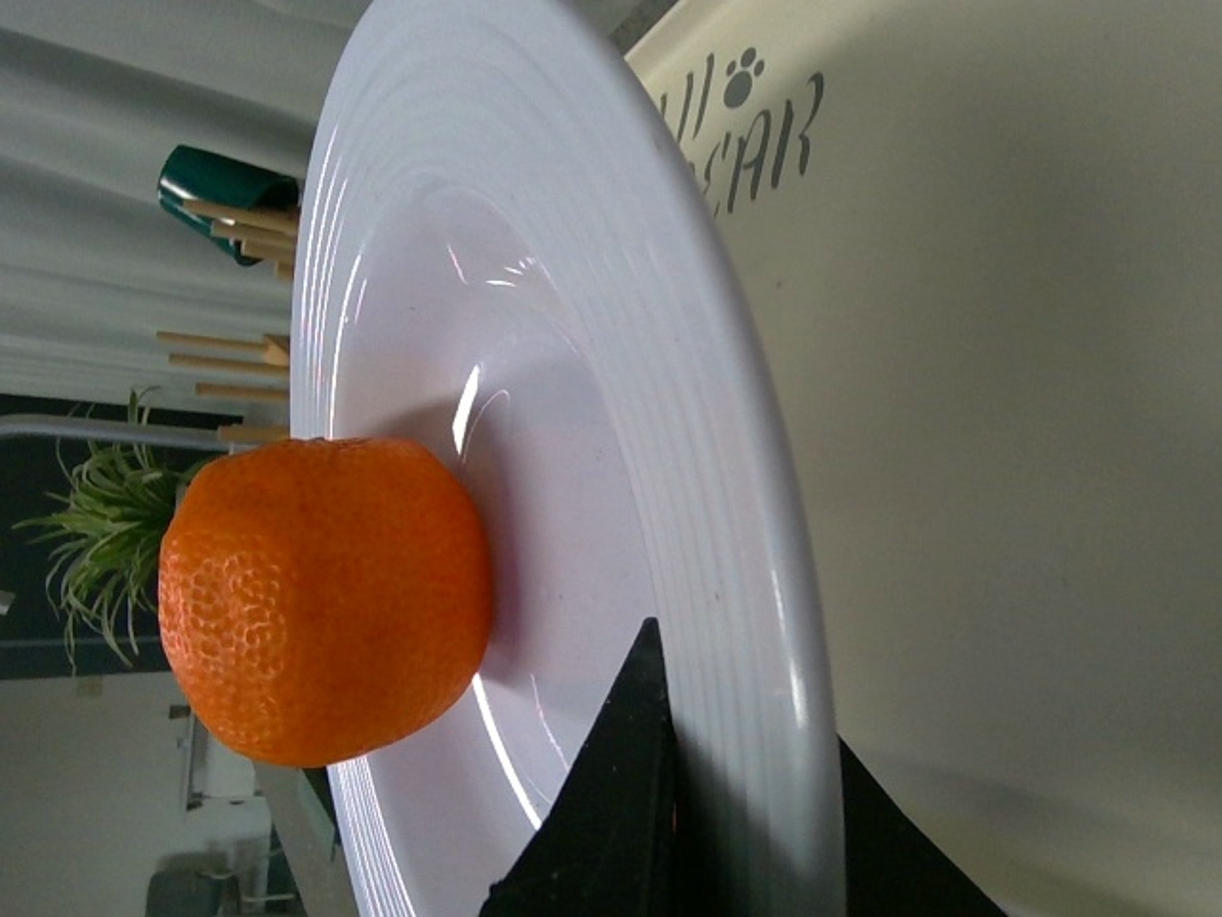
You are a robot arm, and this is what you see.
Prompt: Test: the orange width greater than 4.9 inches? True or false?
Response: false

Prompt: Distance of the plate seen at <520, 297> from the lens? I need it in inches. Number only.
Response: 5.5

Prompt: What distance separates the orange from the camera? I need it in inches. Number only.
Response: 5.4

